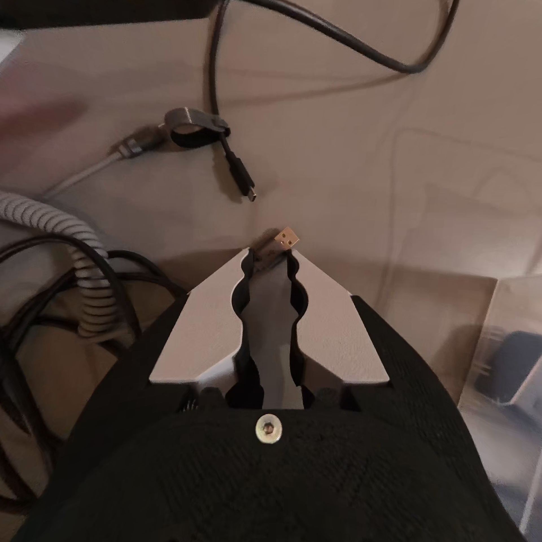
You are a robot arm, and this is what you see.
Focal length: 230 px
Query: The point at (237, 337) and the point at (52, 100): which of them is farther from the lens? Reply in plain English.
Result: In this photo, of the point at (237, 337) and the point at (52, 100), the more distant one is the point at (52, 100).
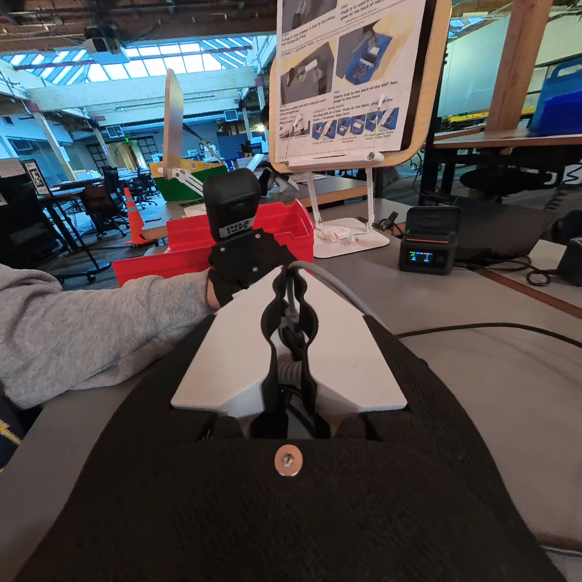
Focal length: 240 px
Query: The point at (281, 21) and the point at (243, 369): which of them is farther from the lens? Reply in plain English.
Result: In this photo, of the point at (281, 21) and the point at (243, 369), the more distant one is the point at (281, 21).
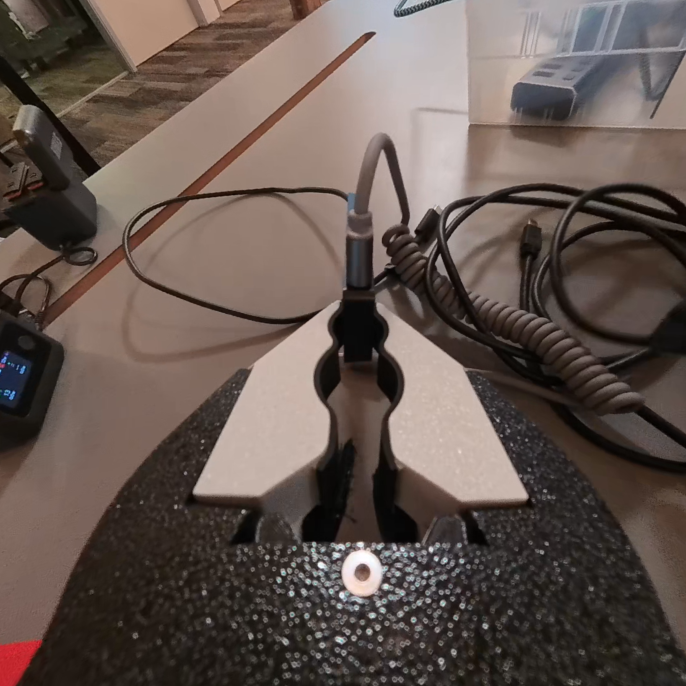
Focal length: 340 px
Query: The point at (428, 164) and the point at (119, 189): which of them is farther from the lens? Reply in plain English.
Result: In this photo, of the point at (428, 164) and the point at (119, 189), the more distant one is the point at (119, 189).
